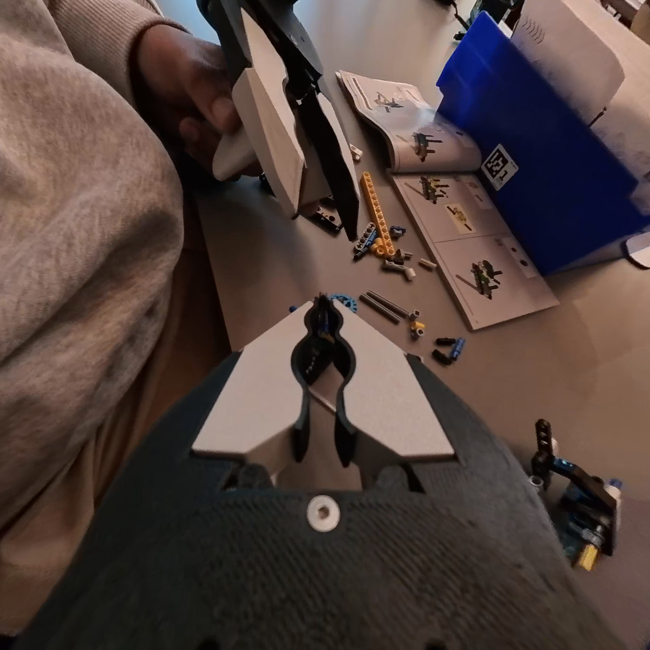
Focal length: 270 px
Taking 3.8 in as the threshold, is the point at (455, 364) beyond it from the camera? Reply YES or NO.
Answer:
YES
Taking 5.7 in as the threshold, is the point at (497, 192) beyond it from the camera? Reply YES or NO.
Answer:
YES
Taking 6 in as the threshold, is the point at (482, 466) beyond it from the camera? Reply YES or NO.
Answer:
NO
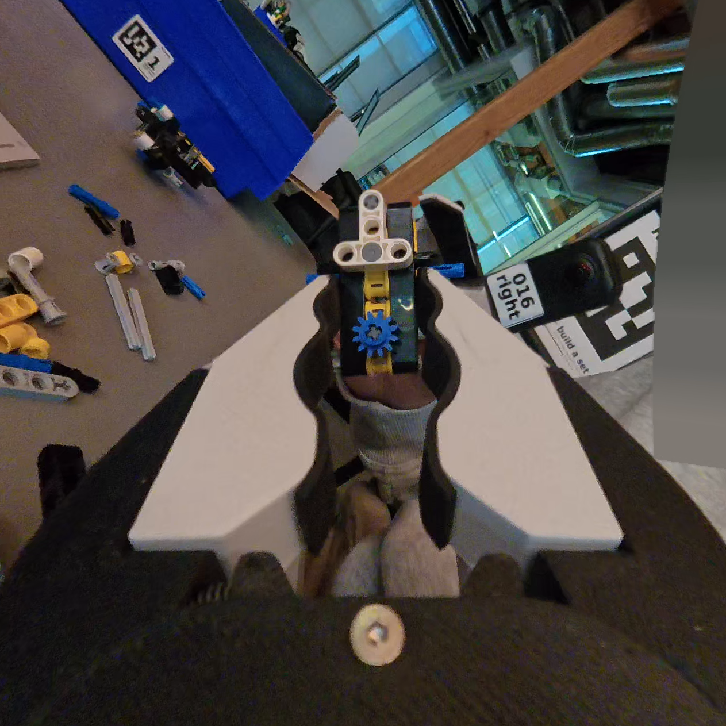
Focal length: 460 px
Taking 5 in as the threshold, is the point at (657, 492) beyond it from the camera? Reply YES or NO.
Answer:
NO
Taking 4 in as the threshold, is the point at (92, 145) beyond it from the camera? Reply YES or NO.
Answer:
YES
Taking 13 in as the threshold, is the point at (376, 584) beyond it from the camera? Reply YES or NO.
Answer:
NO
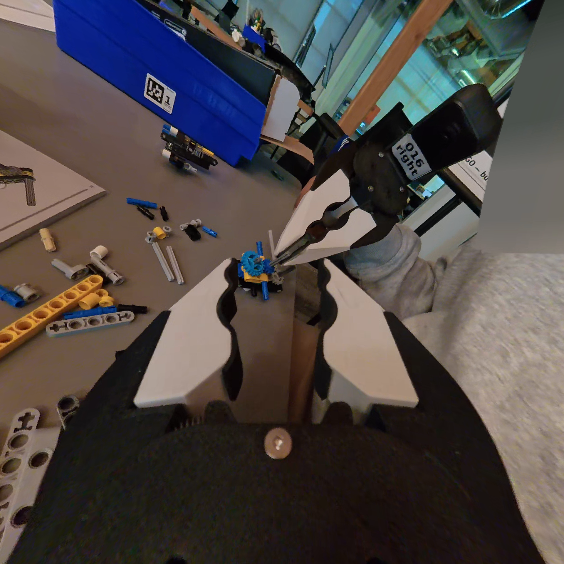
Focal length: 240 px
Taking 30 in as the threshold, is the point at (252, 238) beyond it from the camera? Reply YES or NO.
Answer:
NO
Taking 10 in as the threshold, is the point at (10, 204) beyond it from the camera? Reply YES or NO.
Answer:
NO
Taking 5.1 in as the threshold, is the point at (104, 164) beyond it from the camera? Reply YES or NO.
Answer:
YES
